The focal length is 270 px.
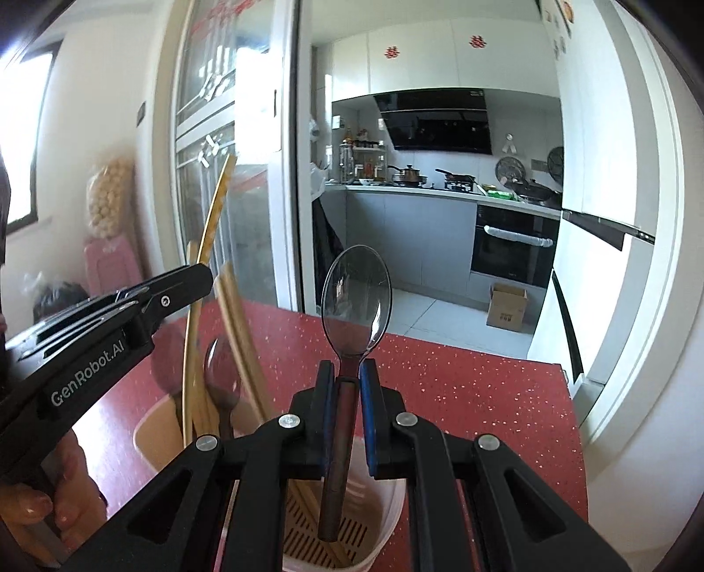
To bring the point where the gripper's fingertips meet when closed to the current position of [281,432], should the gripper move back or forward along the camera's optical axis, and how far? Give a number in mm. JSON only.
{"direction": "back", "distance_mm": 56}

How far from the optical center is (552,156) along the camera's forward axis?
1378 millimetres

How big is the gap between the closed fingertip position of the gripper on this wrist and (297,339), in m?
0.35

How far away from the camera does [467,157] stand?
5.944ft

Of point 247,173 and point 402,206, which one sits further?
point 402,206

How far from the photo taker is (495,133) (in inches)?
62.44

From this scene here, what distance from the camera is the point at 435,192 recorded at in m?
1.64

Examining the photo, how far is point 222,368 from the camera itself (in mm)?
161

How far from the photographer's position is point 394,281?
2092 mm

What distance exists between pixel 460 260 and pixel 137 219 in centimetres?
202.1

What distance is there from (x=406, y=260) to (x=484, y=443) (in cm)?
197.6

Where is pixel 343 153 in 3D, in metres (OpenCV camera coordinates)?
(-0.008, -1.324, 2.191)

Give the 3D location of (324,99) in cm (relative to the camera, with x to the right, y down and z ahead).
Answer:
(-17.8, -180.4, 193.9)

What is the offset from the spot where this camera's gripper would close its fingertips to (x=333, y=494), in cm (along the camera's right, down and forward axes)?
(-0.5, 3.6, -4.7)

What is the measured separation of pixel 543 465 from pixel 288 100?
0.70 m

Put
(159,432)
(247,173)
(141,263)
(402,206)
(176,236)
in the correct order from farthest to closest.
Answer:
(402,206)
(141,263)
(176,236)
(247,173)
(159,432)

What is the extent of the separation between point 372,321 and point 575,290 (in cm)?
77.0

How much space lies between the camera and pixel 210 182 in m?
0.68

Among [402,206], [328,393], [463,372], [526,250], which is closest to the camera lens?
[328,393]

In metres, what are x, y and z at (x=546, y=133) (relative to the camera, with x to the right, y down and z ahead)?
(1.540, -1.278, 1.324)

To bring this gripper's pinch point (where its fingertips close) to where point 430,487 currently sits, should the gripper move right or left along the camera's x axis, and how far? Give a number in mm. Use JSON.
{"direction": "right", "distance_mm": 19}

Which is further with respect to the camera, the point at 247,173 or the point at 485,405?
the point at 247,173

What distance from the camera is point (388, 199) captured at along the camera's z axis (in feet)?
6.15

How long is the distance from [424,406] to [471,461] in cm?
27.5

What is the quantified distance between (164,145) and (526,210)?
1925 mm

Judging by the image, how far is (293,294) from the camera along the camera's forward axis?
1.940 feet
